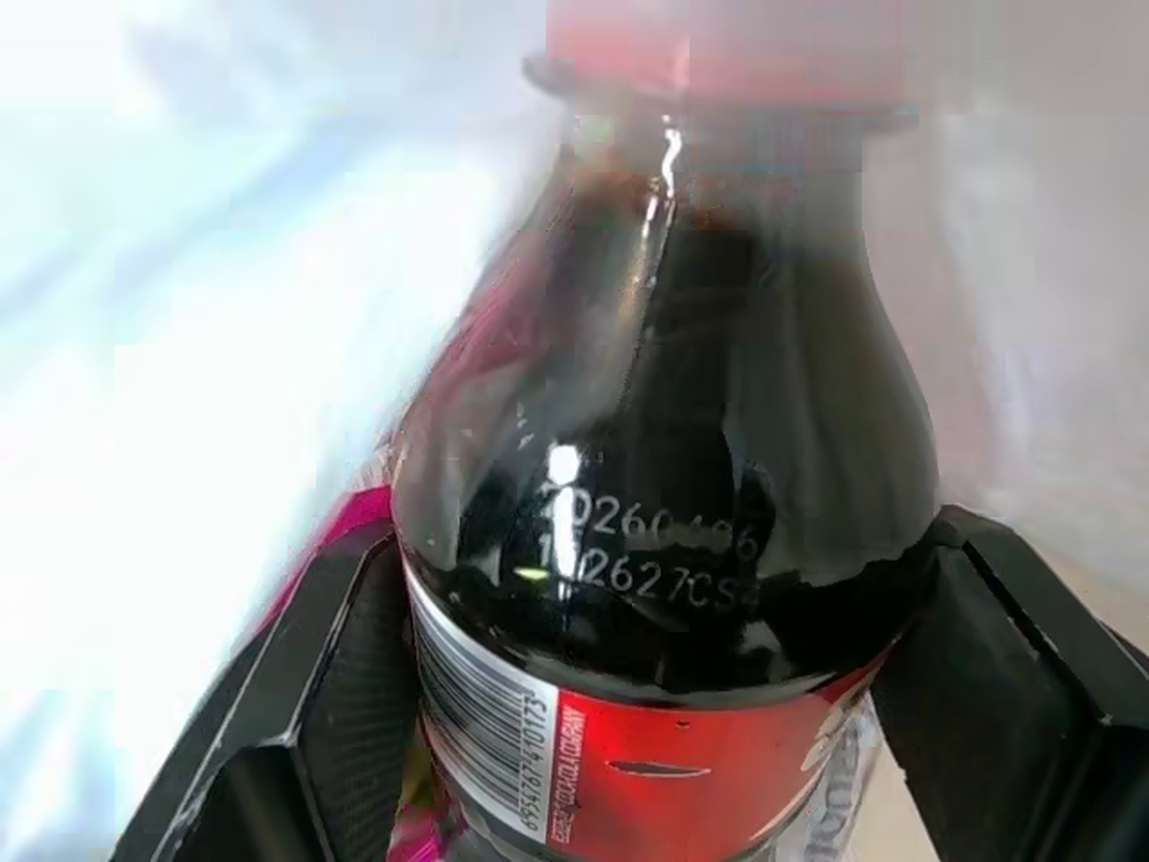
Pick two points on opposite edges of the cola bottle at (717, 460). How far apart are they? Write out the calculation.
True size ≈ 5.8 cm
Endpoints: (397, 456), (934, 464)
Size in pixels = √((934 − 397)² + (464 − 456)²) = 537 px
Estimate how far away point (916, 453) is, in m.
0.08
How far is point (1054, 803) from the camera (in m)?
0.06
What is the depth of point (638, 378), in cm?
6.1
